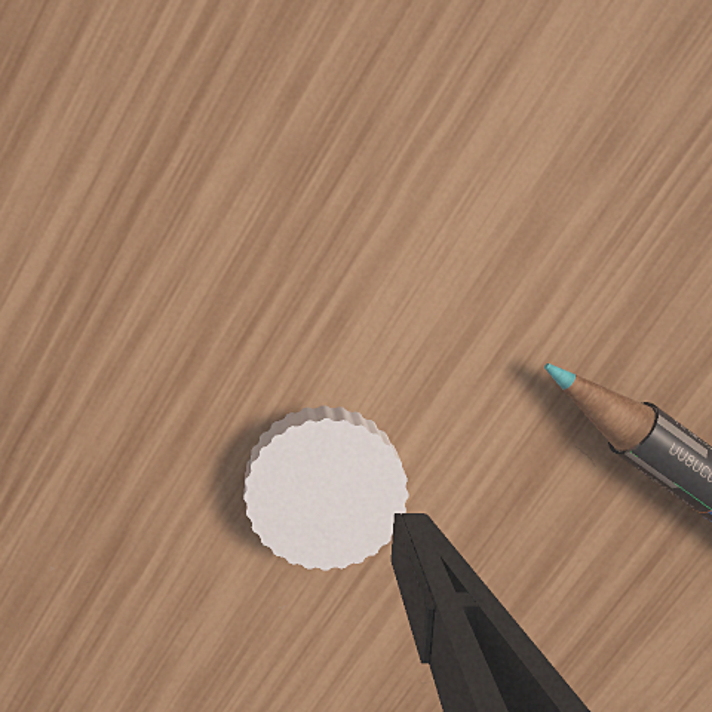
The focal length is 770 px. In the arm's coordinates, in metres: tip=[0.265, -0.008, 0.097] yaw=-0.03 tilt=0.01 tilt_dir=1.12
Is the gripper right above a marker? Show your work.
Marker: at (660, 448)
Spot straight below the gripper: (228, 348)
Gap right in the picture ≈ 0.125 m
Gap up in the picture ≈ -0.022 m
Picture right, in the arm's axes = (cos(yaw), sin(yaw)) = (cos(-0.03), sin(-0.03)) = (1.000, -0.030)
Picture up, in the arm's axes = (-sin(yaw), cos(yaw)) = (0.030, 1.000)
Move = gap right * picture right + gap up * picture up = 0.125 * (1.000, -0.030) + (-0.022) * (0.030, 1.000) = (0.124, -0.026) m
Goal = tip + move = (0.265, -0.008) + (0.124, -0.026) = (0.389, -0.034) m
Length of the move = sqrt(0.124^2 + (-0.026)^2) = 0.127 m
Lined up (within 0.02 m)? 0.127 >= 0.02, so no
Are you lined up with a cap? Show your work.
Cap: at (324, 488)
Spot straight below the gripper: (228, 348)
Gap right in the picture ≈ 0.029 m
Gap up in the picture ≈ -0.039 m
Picture right, in the arm's axes = (cos(yaw), sin(yaw)) = (cos(-0.03), sin(-0.03)) = (1.000, -0.030)
Picture up, in the arm's axes = (-sin(yaw), cos(yaw)) = (0.030, 1.000)
Move = gap right * picture right + gap up * picture up = 0.029 * (1.000, -0.030) + (-0.039) * (0.030, 1.000) = (0.028, -0.040) m
Goal = tip + move = (0.265, -0.008) + (0.028, -0.040) = (0.293, -0.048) m
Length of the move = sqrt(0.028^2 + (-0.040)^2) = 0.049 m
Lined up (within 0.02 m)? 0.049 >= 0.02, so no
